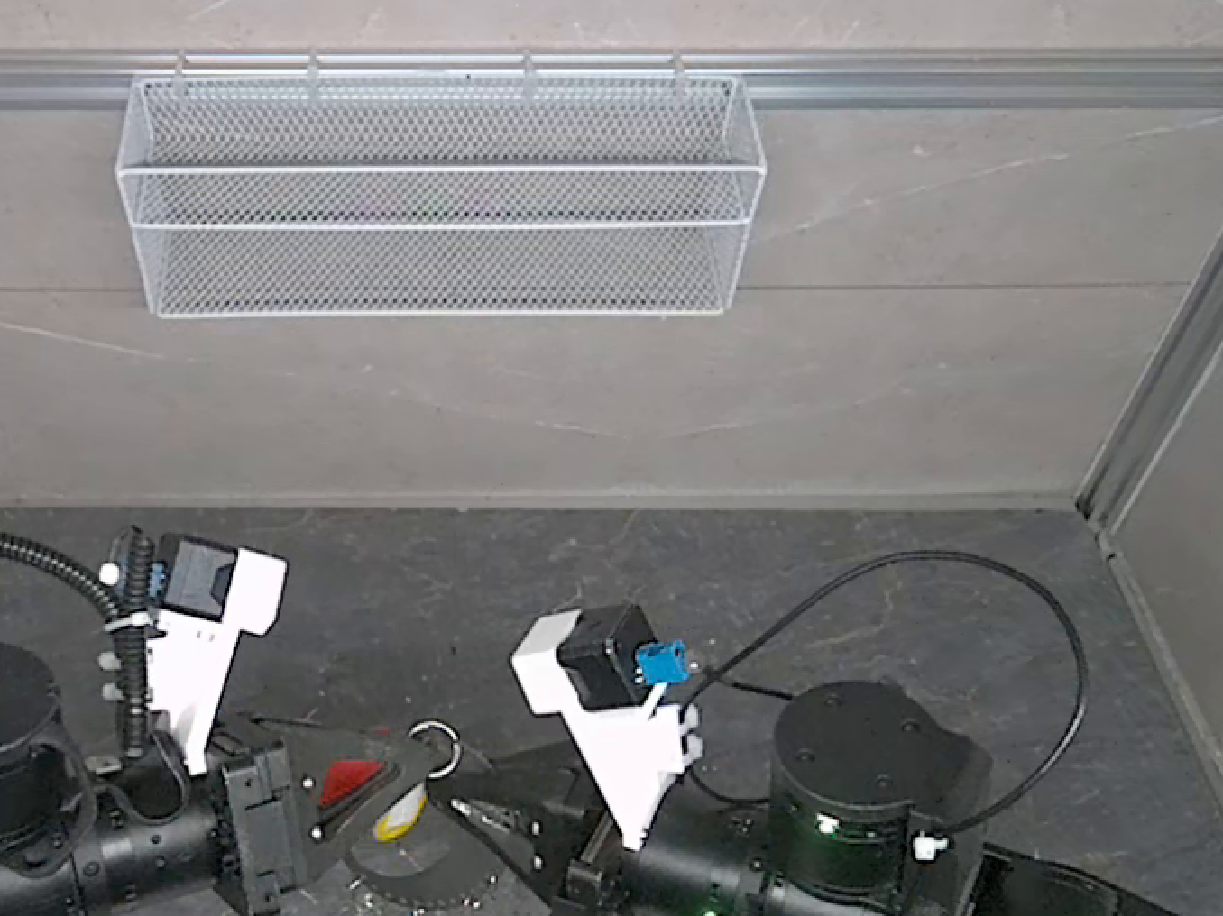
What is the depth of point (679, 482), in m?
1.27
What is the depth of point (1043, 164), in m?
1.00
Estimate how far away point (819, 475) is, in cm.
125.6
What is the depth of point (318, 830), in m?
0.53
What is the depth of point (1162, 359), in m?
1.13
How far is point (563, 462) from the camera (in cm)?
123.5
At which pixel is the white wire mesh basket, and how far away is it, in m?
(522, 211), 0.900 m
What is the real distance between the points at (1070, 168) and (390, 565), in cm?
62.8
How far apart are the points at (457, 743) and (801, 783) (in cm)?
17.0
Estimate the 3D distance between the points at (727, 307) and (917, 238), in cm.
20.7
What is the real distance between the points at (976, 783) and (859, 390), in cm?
80.7
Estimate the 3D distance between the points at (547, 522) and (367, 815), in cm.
70.5
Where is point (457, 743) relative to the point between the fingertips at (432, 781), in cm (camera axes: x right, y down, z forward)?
1.1, -1.9, -2.2
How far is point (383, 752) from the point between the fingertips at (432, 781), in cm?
4.6
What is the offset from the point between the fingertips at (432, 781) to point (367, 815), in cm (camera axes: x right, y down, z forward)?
-2.8, 1.0, -3.9
